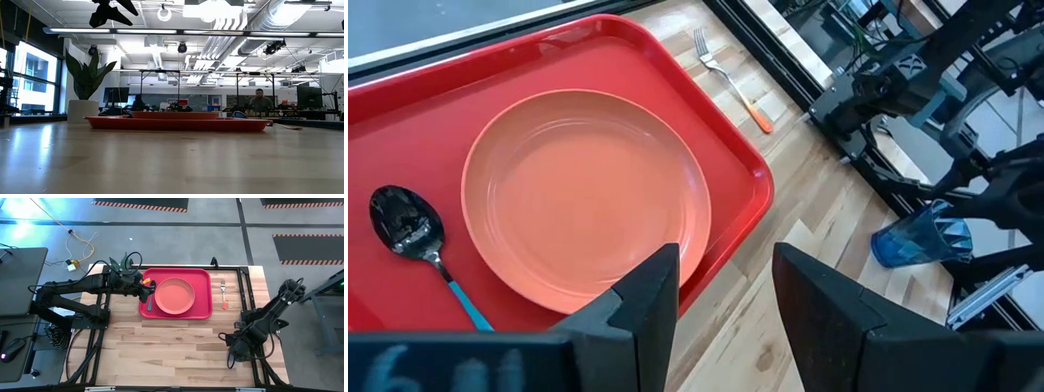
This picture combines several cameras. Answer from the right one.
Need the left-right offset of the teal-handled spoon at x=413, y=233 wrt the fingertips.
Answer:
24.4 centimeters left
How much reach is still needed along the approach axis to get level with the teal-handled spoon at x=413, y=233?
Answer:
16.1 centimeters
